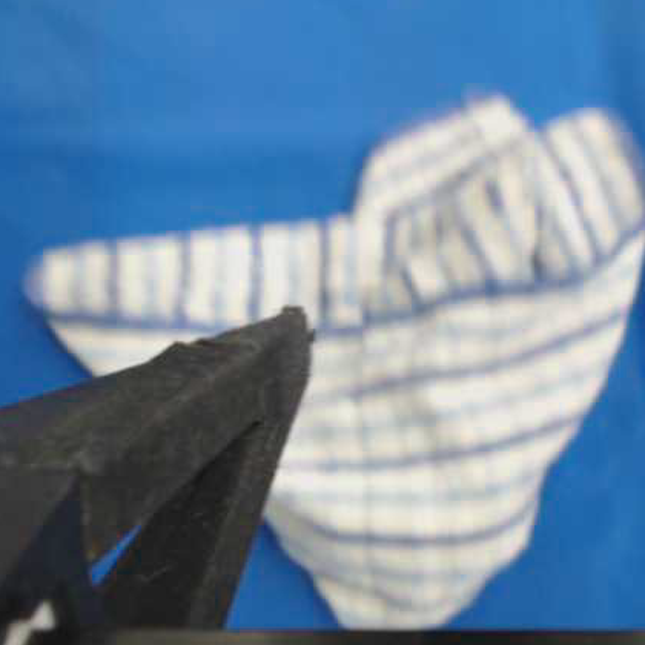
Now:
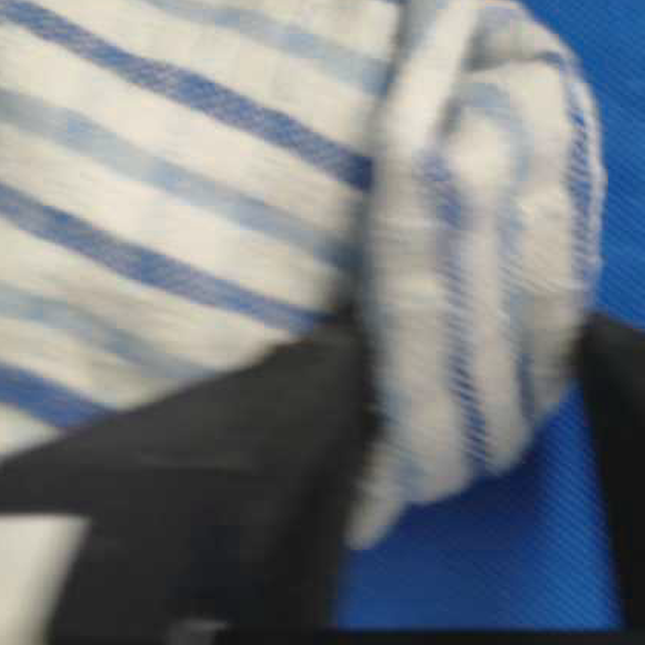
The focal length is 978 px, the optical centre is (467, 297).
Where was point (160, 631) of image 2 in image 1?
on the gripper
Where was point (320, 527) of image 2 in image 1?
on the gripper
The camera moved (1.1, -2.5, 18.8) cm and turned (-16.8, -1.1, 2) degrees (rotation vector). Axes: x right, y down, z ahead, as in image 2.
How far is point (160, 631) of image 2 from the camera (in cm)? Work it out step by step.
Same point in image 1: it moves with the camera, so can't triangulate
Estimated depth ≈ 8.6 cm
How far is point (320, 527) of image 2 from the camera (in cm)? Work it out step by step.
Same point in image 1: it moves with the camera, so can't triangulate
Estimated depth ≈ 13.0 cm
